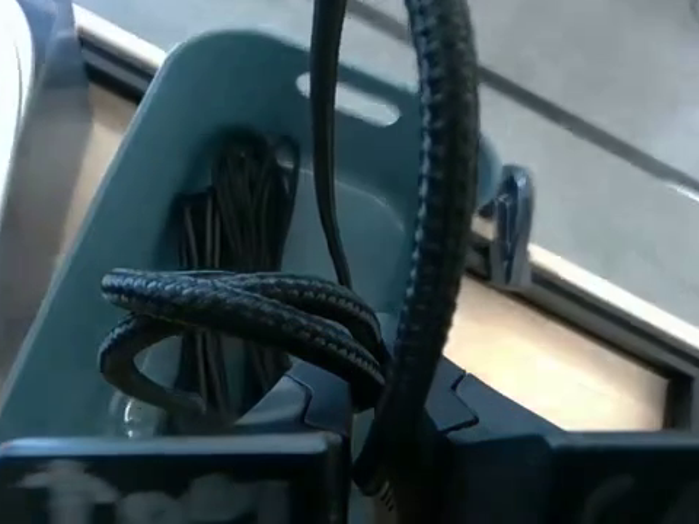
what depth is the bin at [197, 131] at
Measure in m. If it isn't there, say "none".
0.221 m
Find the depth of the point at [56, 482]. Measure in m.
0.032 m
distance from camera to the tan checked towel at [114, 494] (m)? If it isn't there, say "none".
none
